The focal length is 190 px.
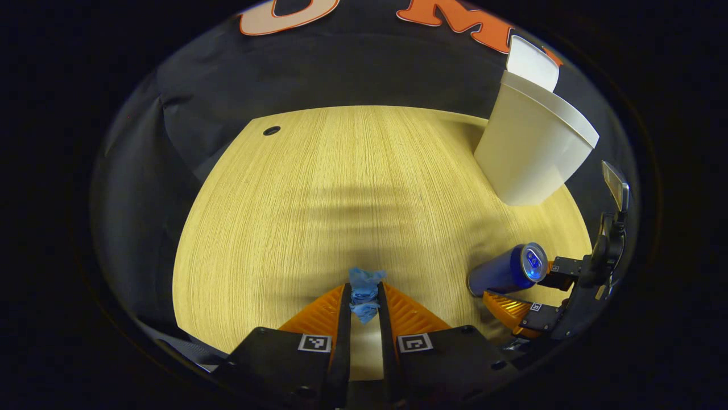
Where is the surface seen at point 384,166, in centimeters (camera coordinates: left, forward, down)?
(-3.2, 26.7, -7.2)

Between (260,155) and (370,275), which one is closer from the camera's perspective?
(370,275)

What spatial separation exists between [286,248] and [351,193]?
0.116m

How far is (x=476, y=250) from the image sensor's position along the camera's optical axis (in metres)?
0.192

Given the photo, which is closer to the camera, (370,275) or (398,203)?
(370,275)

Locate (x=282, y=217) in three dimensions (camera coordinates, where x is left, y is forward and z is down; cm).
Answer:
(10.7, 22.5, 1.4)

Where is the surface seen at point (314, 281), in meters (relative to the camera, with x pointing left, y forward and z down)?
(0.053, 0.180, 0.090)

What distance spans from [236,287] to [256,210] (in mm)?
128

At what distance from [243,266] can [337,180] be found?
7.47 inches

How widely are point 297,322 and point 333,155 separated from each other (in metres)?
0.269

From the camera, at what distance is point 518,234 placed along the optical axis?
199 mm

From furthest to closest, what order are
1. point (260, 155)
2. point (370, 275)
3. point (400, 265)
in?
point (260, 155), point (400, 265), point (370, 275)

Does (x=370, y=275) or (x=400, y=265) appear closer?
(x=370, y=275)

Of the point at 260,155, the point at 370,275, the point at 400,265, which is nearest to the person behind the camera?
the point at 370,275

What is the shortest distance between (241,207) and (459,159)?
0.367 m

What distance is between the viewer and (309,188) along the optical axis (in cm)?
24.9

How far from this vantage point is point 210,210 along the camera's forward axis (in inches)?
8.80

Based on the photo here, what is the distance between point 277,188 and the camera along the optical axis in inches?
9.89

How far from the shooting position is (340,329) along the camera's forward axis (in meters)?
0.075

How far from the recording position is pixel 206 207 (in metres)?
0.227

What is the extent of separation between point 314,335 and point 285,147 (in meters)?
0.330

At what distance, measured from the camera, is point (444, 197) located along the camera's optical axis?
0.768 feet

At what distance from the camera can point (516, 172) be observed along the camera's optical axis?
177mm
